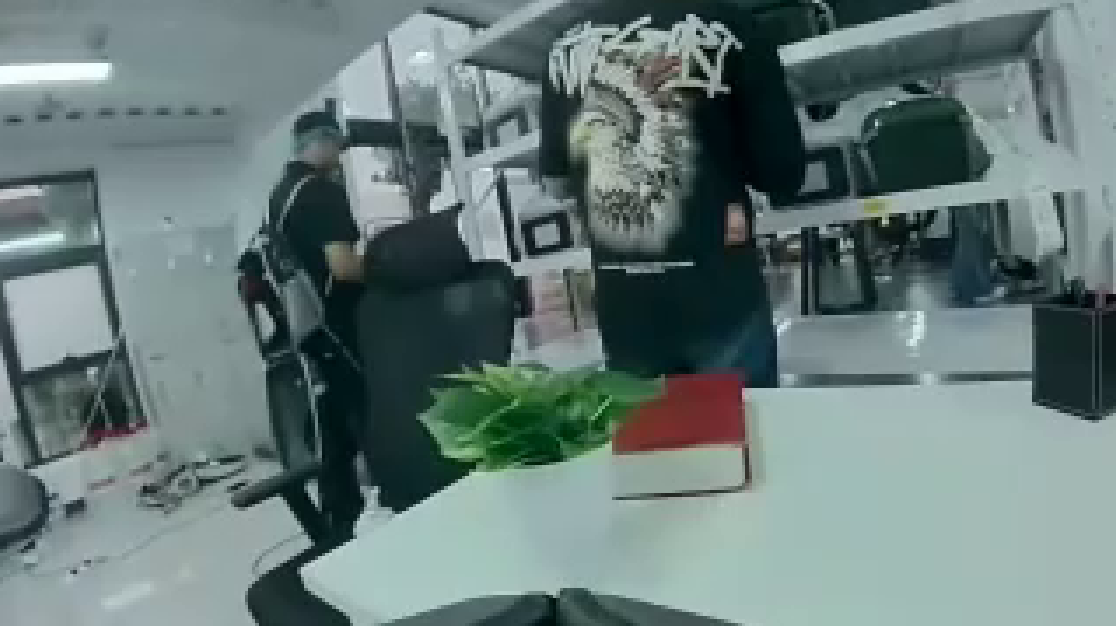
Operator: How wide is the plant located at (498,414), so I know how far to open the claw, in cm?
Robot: 7.9 centimetres or so.
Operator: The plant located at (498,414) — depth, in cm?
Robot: Looks like 42.2 centimetres.
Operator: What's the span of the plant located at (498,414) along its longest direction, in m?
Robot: I'd guess 0.162 metres.
